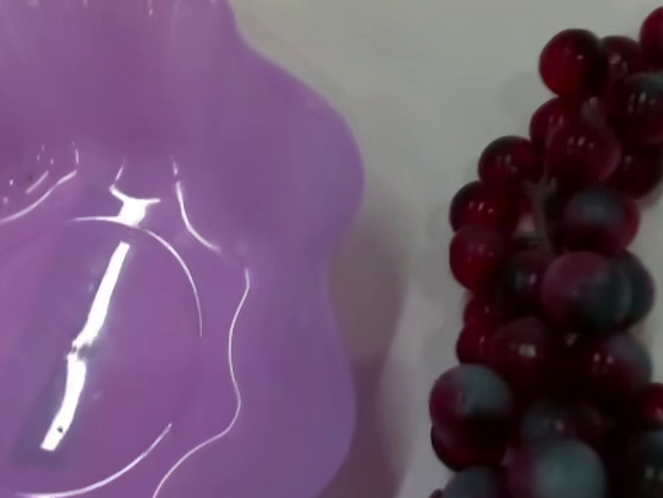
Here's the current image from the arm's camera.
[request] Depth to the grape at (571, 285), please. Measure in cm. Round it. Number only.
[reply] 18
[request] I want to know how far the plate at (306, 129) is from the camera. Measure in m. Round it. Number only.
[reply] 0.22
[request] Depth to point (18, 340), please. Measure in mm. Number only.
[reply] 274
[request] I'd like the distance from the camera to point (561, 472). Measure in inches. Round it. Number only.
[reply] 6
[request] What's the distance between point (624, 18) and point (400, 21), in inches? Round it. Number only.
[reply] 3
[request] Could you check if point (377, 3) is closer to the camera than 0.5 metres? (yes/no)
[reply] Yes
